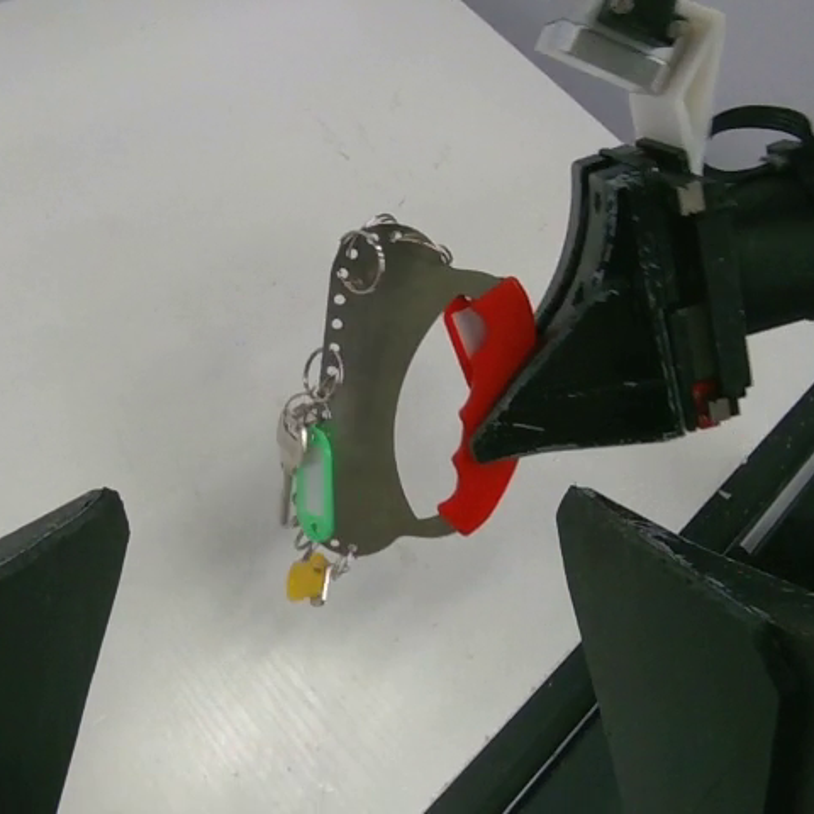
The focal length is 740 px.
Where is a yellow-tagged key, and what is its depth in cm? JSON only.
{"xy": [306, 584], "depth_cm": 43.0}
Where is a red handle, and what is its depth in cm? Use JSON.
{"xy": [490, 321], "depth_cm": 27.6}
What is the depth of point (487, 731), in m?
0.423
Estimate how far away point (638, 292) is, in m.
0.246
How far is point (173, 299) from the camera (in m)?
0.518
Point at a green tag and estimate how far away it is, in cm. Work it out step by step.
Location: (316, 470)
Edge pixels: (311, 428), (315, 541)
Apparent span = sqrt((315 - 311)**2 + (541 - 428)**2) = 113 px
Physical span ~ 4.9 cm
Depth = focal length * physical span / apparent span = 740 * 4.9 / 113 = 32.1 cm
